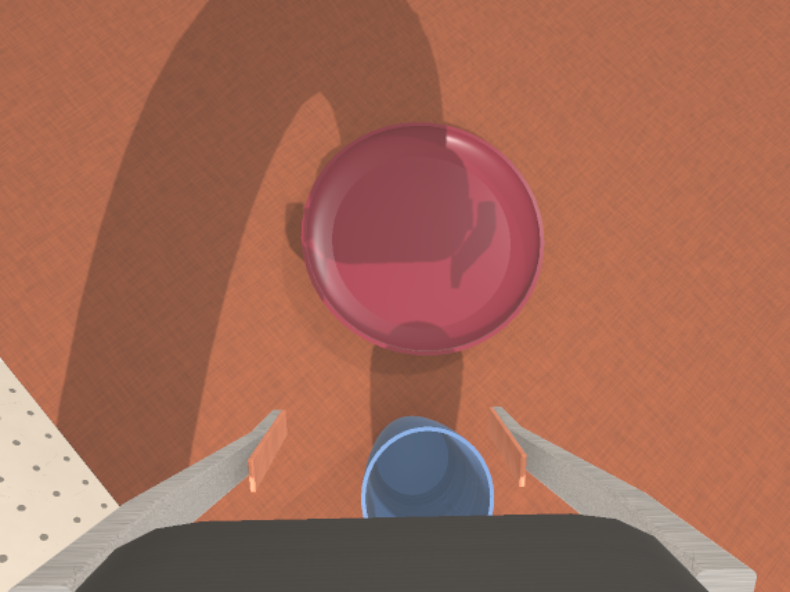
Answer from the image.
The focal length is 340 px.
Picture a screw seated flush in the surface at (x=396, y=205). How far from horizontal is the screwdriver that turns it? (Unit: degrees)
roughly 90 deg
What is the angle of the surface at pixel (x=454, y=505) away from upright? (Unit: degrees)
roughly 4 deg
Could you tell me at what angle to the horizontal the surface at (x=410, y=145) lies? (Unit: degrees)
roughly 24 deg
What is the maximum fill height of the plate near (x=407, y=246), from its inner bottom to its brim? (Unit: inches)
roughly 0.5 inches
